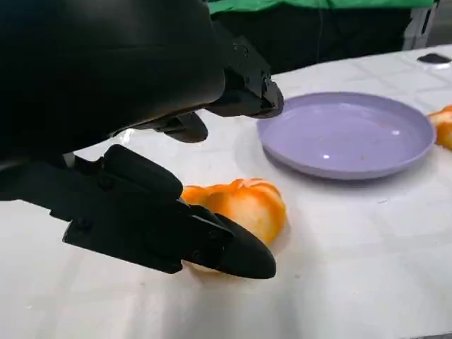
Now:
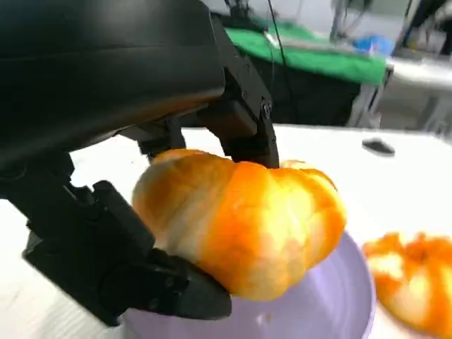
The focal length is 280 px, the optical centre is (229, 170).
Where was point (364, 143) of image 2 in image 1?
[420, 59]
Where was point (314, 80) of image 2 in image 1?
[361, 17]
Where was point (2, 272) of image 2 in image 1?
[194, 159]
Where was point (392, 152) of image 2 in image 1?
[448, 61]
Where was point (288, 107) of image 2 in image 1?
[339, 49]
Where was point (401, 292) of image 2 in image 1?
out of view
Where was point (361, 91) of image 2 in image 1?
[412, 16]
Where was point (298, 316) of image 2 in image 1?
[383, 155]
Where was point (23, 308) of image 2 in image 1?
[216, 171]
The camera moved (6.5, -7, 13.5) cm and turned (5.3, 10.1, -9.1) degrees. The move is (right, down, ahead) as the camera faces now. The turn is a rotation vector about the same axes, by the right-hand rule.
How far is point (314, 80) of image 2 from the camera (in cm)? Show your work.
Same point in image 1: (361, 17)
Lens distortion: small
Without the rotation = (361, 17) rotated by (-5.3, -10.1, 9.1) degrees = (319, 74)
Shift in y = 74 - 80 = -6 px, too small to triangulate
Estimated depth ≈ 84.0 cm
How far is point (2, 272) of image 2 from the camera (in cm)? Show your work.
Same point in image 1: (194, 159)
Lens distortion: small
Without the rotation = (194, 159) rotated by (-5.3, -10.1, 9.1) degrees = (143, 175)
Shift in x = 143 - 2 = 141 px
Pixels from centre = 143 - 229 = -86 px
Depth = (focal length · move right - pixels from centre · move ahead) / shift = (280 · 6.5 - (-86) · 13.5) / 141 = (1820 - (-1161)) / 141 = 2981 / 141 = 21.1 cm
